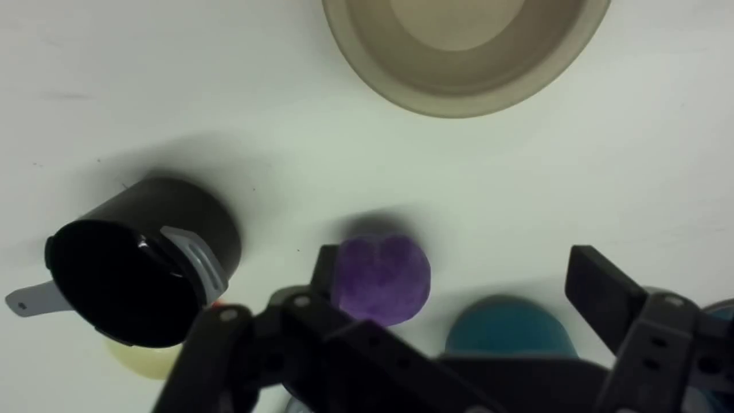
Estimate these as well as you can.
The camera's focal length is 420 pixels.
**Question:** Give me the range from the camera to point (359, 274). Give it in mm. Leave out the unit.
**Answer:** 296

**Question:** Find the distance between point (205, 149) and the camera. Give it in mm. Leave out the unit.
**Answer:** 327

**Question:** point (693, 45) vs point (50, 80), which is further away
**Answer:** point (50, 80)

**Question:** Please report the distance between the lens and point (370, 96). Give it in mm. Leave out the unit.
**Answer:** 295

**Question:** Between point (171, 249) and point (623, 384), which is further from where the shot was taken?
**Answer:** point (171, 249)

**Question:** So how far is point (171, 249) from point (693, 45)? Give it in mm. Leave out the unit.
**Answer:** 353

